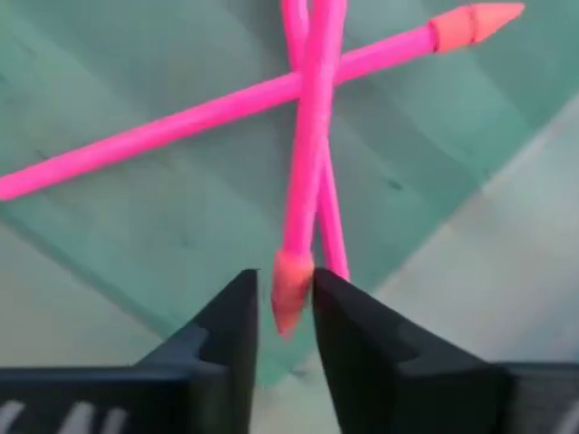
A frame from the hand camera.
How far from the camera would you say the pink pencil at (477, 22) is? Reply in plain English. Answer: About 0.118 m from the camera.
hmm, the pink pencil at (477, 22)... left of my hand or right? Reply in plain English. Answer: From what I can see, right.
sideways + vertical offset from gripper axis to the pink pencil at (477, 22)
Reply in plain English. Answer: Shift 0.058 m to the right and 0.070 m up.
